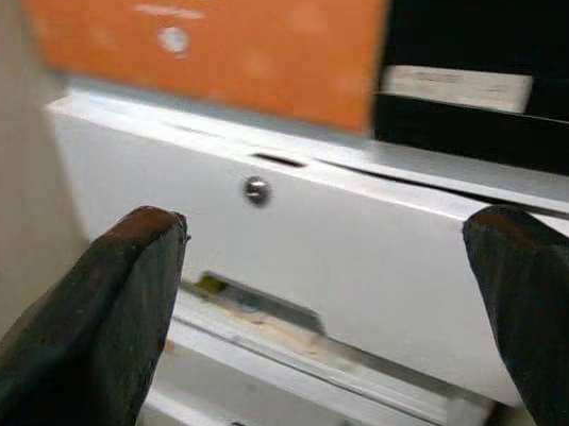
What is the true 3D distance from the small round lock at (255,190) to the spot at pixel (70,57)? 19.0 cm
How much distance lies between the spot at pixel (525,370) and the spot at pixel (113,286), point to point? 7.2 cm
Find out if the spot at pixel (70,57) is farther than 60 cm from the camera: No
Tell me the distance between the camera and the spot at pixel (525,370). 7.7 cm
